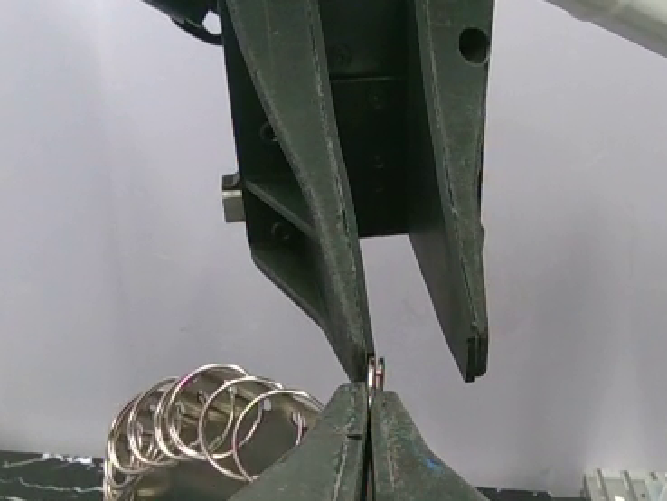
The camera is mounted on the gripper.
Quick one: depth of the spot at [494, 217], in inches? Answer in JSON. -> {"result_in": 27}
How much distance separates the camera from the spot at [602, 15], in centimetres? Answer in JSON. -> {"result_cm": 32}
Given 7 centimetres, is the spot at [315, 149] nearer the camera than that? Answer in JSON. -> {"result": false}
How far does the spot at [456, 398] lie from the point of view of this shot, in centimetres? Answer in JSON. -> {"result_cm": 74}
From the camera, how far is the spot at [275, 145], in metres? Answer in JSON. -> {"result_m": 0.20}
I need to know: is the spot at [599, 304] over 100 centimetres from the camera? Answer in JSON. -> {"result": false}
